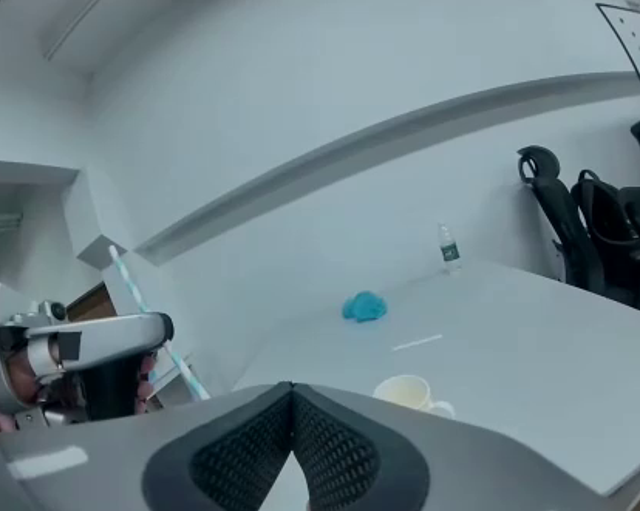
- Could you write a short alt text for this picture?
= A dark gripper faces a white table in a pale room, with office chairs off to the right.
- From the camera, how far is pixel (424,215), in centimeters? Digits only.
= 116.2
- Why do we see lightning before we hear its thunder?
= Light travels much faster than sound, so the flash reaches us first.
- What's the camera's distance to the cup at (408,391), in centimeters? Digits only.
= 31.4
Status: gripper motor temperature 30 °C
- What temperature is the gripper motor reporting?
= 30 °C
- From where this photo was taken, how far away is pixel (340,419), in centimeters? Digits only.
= 7.1
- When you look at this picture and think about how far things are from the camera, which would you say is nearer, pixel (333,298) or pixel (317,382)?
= pixel (317,382)
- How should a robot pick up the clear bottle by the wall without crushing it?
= Grip it gently around the middle and keep it upright while lifting.
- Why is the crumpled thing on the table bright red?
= It's actually blue.
